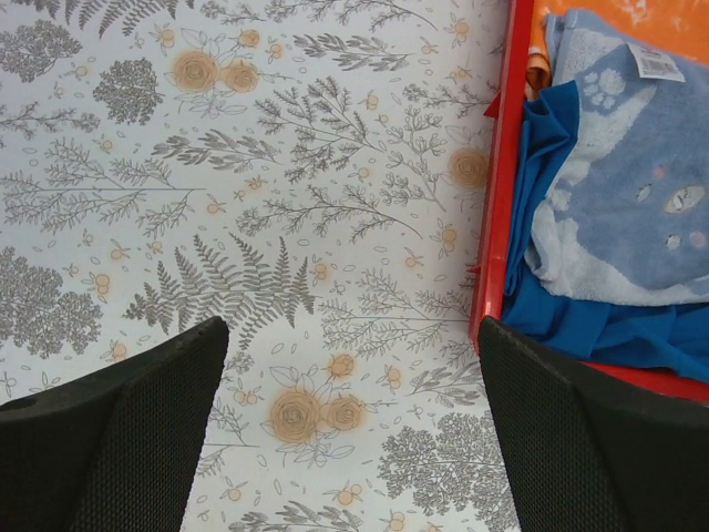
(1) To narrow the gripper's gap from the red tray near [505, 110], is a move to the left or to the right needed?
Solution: Right.
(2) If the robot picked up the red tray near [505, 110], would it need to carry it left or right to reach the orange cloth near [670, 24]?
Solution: Right.
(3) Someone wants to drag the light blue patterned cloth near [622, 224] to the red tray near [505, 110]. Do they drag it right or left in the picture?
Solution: Left.
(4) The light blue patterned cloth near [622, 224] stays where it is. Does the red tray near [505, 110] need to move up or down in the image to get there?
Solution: Down.
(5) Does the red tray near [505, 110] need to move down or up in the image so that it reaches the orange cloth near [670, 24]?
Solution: Up.
